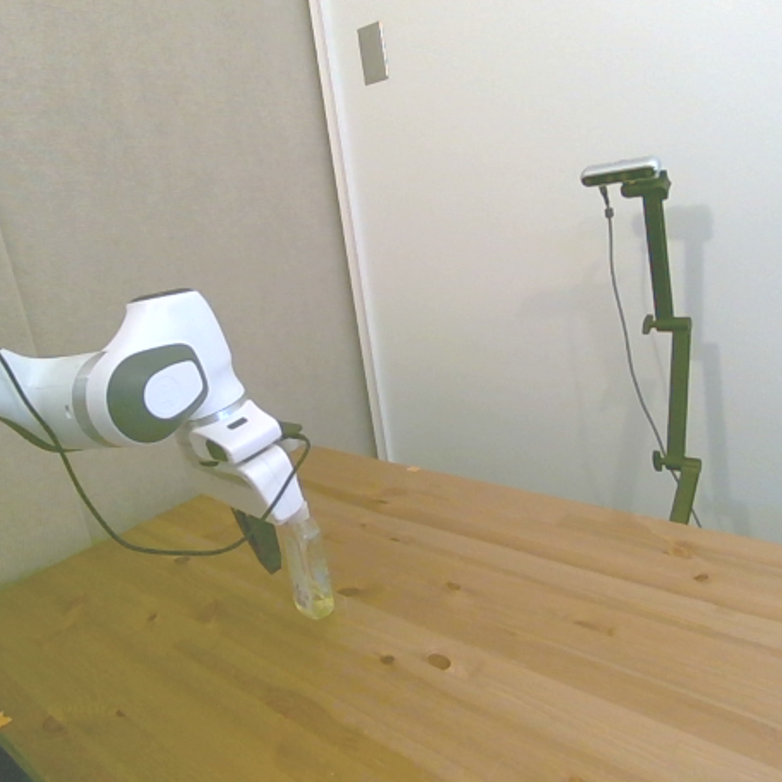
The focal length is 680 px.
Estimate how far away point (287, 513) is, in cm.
70.2
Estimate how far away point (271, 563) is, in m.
0.799
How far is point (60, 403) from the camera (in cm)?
63.3
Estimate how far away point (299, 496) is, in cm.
71.0
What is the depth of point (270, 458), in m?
0.696
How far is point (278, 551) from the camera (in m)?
0.802
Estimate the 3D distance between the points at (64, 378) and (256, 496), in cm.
21.8
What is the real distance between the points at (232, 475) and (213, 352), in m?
0.141
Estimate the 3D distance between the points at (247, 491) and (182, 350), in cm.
16.9
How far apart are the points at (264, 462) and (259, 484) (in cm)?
2.3
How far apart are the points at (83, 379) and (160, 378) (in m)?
0.069
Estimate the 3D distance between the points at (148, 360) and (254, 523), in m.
0.244
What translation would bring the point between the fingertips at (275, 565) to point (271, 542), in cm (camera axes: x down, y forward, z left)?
-3.2, -2.1, 0.0
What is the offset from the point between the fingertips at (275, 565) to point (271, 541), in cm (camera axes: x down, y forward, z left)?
-3.4, -2.2, 0.0
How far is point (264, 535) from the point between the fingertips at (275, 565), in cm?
5.3
